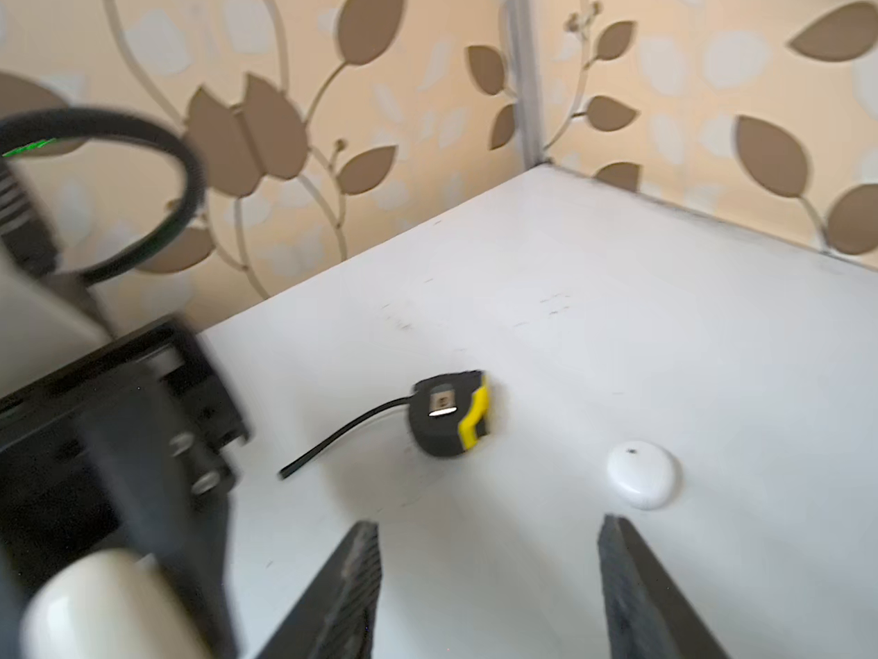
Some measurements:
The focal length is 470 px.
From the camera's view, to reach the white round case @ (x=641, y=473), which way must the black-and-yellow tape measure travel horizontally?
=> right
Would a 40 cm forward shift leave the gripper's fingertips beyond the black-and-yellow tape measure? (Y/N)
=> Y
